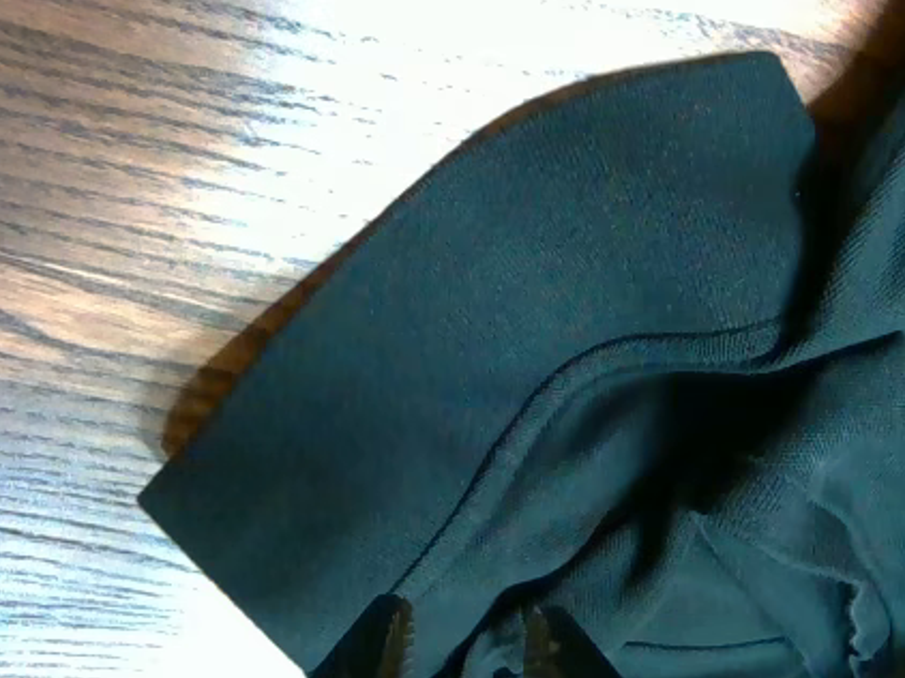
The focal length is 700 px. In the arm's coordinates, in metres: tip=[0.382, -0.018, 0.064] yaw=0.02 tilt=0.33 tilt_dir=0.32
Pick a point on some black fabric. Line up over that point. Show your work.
Black fabric: at (698, 389)
Spot straight below the gripper: (379, 438)
Error right in the image ≈ 0.072 m
Error up in the image ≈ 0.008 m
Image right, in the arm's axes = (cos(yaw), sin(yaw)) = (cos(0.02), sin(0.02)) = (1.000, 0.020)
Image up, in the arm's axes = (-sin(yaw), cos(yaw)) = (-0.020, 1.000)
Move = error right · image right + error up · image up = 0.072 · (1.000, 0.020) + 0.008 · (-0.020, 1.000) = (0.072, 0.009) m
New position = tip + move = (0.382, -0.018) + (0.072, 0.009) = (0.454, -0.009) m
Length of the move = √(0.072² + 0.009²) = 0.073 m
Lined up before the move (within 0.02 m)? 0.073 ≥ 0.02, so no
